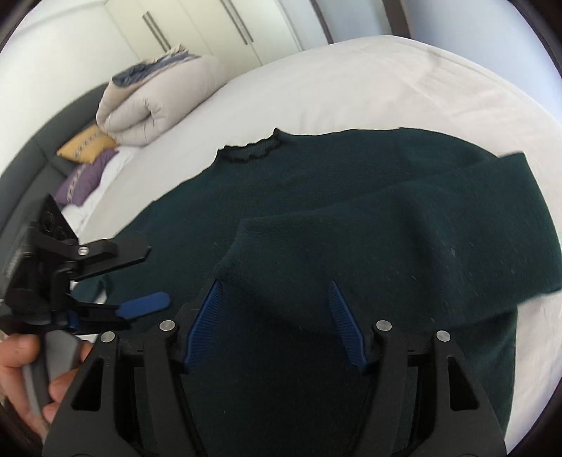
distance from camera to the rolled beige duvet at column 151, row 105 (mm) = 833
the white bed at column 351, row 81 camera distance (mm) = 419
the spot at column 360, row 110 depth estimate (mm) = 314
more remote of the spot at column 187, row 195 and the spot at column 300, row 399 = spot at column 187, row 195
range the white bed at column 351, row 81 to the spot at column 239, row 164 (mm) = 362
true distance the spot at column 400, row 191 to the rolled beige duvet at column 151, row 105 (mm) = 1157
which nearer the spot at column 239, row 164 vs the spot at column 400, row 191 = spot at column 400, row 191
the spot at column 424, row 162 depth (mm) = 179
